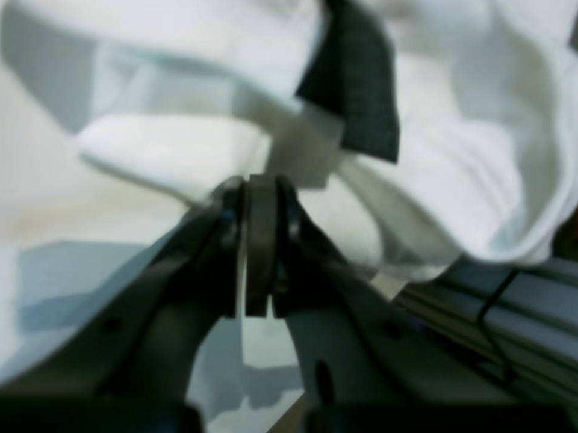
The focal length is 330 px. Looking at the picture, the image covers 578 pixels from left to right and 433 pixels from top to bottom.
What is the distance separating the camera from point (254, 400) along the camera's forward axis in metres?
0.164

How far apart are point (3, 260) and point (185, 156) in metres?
0.072

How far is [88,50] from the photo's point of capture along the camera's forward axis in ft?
0.342

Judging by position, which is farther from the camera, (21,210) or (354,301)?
(21,210)

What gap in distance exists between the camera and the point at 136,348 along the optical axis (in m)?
0.054

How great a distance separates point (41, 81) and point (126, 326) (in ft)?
0.301

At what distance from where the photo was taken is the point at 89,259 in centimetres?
11.6

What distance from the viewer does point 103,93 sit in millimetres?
109

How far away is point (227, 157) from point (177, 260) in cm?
6.3

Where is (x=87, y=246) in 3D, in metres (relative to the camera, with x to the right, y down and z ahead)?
(-0.075, 0.011, 0.115)

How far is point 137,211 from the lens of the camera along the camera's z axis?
121mm

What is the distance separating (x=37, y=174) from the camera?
0.103 m

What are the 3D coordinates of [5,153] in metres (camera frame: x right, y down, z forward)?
(-0.092, -0.021, 0.098)

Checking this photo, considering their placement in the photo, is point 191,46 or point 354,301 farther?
point 191,46

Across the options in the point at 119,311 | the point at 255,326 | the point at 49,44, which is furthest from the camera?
the point at 255,326

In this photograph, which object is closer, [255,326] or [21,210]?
[21,210]

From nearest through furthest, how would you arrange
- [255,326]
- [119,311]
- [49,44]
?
[119,311] → [49,44] → [255,326]

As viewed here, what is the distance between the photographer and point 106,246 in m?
0.118

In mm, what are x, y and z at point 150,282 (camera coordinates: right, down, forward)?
(-31, 15, 70)

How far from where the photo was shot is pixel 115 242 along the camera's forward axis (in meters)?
0.119

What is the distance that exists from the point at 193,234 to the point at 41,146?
6.5 centimetres

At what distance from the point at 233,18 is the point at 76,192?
0.279ft

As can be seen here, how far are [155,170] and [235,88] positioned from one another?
44 millimetres
